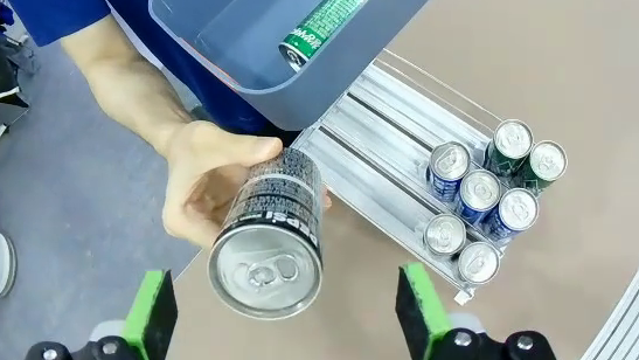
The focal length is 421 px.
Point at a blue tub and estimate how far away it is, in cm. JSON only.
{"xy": [297, 88], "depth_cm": 32.7}
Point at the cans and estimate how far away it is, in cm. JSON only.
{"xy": [478, 192], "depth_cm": 46.9}
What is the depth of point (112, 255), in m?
1.786
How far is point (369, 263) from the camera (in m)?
0.618
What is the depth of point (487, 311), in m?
0.539
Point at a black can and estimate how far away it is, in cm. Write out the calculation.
Position in the image: (268, 233)
Opposite edges: (221, 232), (319, 235)
Size in the image = sqrt((319 - 221)**2 + (235 - 232)**2) = 98 px
Physical size ~ 4.5 cm
Depth = focal length * physical size / size in the image = 421 * 4.5 / 98 = 19.3 cm
